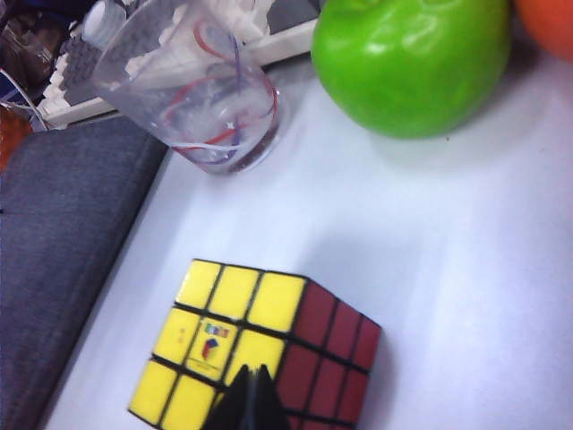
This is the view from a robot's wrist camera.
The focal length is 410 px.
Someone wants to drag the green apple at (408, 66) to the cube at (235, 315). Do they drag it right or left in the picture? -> left
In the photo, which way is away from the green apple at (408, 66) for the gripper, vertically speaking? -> down
